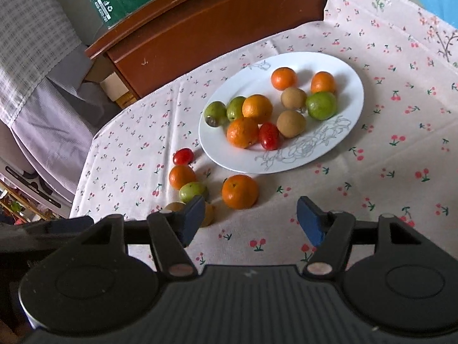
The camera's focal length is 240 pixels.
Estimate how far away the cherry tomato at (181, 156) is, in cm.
29.5
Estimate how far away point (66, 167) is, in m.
0.554
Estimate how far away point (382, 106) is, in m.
0.225
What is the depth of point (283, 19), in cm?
39.3
